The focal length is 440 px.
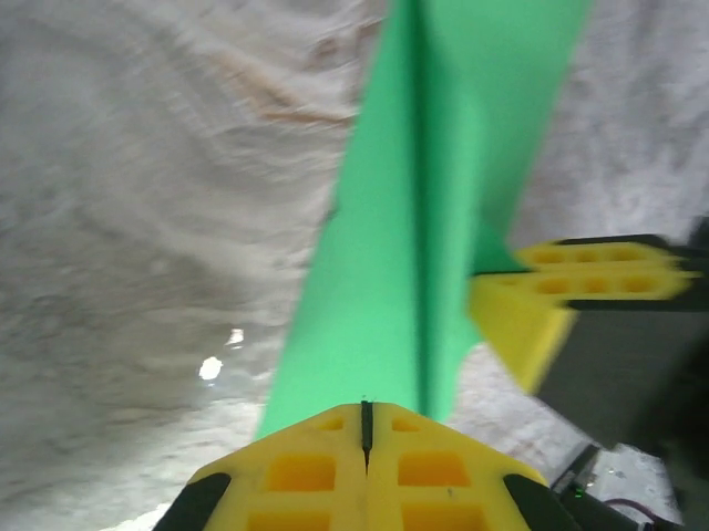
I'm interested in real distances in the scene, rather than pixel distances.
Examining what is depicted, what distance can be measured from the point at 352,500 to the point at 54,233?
60 millimetres

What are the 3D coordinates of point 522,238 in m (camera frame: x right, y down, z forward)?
(0.072, -0.012, 0.193)

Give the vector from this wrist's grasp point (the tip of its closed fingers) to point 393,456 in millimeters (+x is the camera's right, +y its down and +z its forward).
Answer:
(4, -5, -24)

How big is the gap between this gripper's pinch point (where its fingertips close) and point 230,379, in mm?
33

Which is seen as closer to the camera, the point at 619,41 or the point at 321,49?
the point at 321,49

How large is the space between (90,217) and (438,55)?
0.094m

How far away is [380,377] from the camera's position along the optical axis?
14.3 cm

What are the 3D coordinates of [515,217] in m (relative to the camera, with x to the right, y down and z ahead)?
(0.065, -0.020, 0.182)

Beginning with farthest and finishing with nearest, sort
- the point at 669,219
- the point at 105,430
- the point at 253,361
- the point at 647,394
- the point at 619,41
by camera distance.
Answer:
the point at 669,219, the point at 619,41, the point at 647,394, the point at 253,361, the point at 105,430

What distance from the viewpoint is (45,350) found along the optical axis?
7.1 centimetres

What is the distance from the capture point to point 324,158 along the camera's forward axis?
0.101 m

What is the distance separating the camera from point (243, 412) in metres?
0.106

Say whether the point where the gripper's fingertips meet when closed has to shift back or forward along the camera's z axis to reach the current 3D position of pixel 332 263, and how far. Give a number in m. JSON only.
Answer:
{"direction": "forward", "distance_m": 0.020}

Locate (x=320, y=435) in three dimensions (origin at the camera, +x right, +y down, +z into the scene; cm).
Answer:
(-0.7, 2.9, 7.6)

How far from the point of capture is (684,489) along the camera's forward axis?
0.129 meters

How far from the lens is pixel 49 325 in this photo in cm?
7.1

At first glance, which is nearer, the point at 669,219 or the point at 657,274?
the point at 657,274

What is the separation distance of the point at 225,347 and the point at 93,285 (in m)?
0.032

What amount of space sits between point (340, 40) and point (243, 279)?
0.057 m

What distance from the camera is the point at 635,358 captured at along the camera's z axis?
124 millimetres

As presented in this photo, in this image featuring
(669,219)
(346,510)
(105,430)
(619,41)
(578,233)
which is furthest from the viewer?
(669,219)

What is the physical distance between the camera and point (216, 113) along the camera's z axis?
0.080 meters

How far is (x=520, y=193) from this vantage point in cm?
17.8

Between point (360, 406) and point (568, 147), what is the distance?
0.171 meters

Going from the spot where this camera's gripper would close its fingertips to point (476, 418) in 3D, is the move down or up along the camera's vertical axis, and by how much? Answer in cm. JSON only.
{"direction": "down", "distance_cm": 4.1}

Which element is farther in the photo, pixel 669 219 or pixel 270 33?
pixel 669 219

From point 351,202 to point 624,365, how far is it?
0.304 ft
